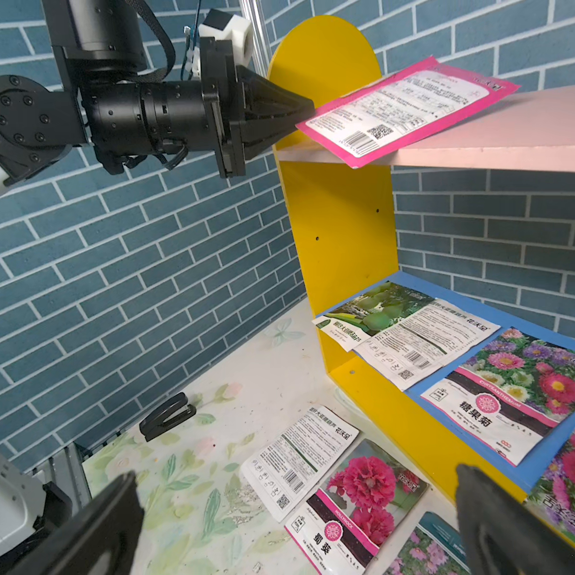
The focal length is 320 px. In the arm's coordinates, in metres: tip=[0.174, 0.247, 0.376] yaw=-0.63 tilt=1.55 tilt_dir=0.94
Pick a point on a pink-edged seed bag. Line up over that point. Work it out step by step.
Pink-edged seed bag: at (407, 109)
Going straight down, the gripper lands: below the picture
Error right in the picture ≈ 0.124 m
Error up in the picture ≈ 0.273 m
Picture right, in the arm's axes = (cos(yaw), sin(yaw)) = (cos(-0.63), sin(-0.63)) = (0.808, -0.589)
Picture up, in the arm's axes = (-sin(yaw), cos(yaw)) = (0.589, 0.808)
Move = error right × picture right + error up × picture up = 0.124 × (0.808, -0.589) + 0.273 × (0.589, 0.808) = (0.261, 0.148) m
New position = tip + move = (0.174, 0.247) + (0.261, 0.148) = (0.435, 0.395) m
Distance to move = √(0.261² + 0.148²) = 0.300 m
Lined up to begin with (within 0.02 m)? 0.300 ≥ 0.02, so no
